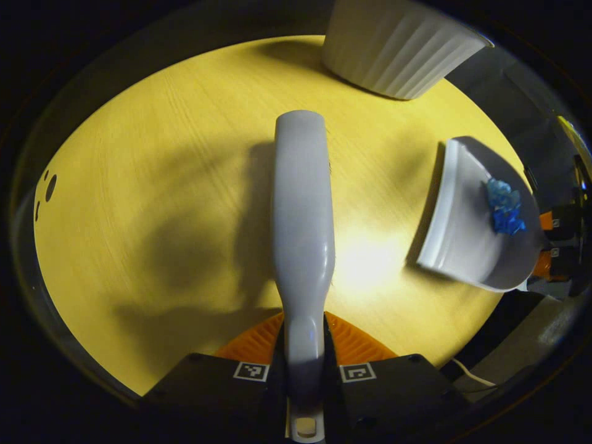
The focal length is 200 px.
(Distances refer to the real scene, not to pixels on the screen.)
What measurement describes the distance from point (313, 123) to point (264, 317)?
0.519 ft

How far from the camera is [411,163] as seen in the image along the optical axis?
16.7cm

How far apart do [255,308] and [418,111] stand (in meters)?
0.31

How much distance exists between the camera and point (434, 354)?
13.9 centimetres

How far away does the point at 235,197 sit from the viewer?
143mm

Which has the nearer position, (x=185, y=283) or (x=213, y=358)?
(x=213, y=358)

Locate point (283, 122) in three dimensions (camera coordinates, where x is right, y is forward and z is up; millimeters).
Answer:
(-8, 110, 71)

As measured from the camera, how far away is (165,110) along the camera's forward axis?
0.481 feet

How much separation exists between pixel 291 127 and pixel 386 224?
0.375 ft

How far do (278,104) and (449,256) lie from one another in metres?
0.24

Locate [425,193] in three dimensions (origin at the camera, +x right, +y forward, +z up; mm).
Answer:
(128, 164, 32)

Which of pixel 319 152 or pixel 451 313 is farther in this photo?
pixel 451 313

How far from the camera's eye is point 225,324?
12.9 centimetres

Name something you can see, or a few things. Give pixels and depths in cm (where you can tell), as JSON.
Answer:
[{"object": "bin", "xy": [399, 46]}, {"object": "grey small broom", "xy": [302, 209], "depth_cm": 9.8}, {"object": "blue paper", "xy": [504, 206]}, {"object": "dustpan", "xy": [464, 228], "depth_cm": 16.4}, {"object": "yellow round table", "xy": [159, 203], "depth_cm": 13.4}]

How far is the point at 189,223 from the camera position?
13.6 centimetres

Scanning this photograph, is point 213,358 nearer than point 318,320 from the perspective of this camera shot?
Yes

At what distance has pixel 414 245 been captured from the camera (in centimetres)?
15.5

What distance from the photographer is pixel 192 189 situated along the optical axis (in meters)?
0.14
